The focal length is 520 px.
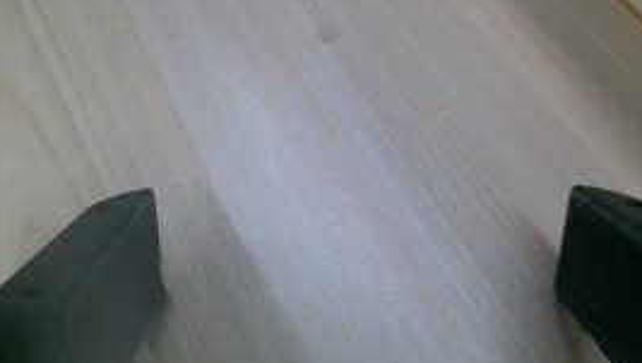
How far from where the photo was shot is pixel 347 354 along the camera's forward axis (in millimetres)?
98

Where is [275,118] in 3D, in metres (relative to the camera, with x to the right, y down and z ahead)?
(-0.011, -0.015, 0.123)

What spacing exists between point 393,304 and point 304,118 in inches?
1.86

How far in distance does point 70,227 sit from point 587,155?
0.105 m

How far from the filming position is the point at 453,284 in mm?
104

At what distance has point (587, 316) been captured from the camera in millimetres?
86

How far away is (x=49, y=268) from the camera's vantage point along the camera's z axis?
66 millimetres

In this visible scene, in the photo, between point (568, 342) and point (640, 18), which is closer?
point (568, 342)

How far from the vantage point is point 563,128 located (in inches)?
4.72

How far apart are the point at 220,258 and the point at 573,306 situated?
69mm

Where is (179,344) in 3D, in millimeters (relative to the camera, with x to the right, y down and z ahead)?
(-27, 31, 99)

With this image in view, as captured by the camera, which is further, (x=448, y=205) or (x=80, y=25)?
(x=80, y=25)

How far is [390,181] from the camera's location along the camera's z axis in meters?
0.115

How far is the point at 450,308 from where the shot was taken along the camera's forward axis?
10.2 centimetres

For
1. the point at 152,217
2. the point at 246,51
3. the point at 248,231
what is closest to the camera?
the point at 152,217

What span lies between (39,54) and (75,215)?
49 mm

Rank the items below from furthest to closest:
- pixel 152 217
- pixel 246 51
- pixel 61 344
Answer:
pixel 246 51
pixel 152 217
pixel 61 344

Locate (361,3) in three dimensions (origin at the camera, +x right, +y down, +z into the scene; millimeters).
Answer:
(11, -47, 139)

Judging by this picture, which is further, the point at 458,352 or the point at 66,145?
the point at 66,145

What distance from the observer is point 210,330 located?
10.0cm

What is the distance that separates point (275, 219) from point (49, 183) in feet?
0.169

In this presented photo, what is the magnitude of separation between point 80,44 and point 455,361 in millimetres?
118

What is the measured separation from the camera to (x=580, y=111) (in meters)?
0.122
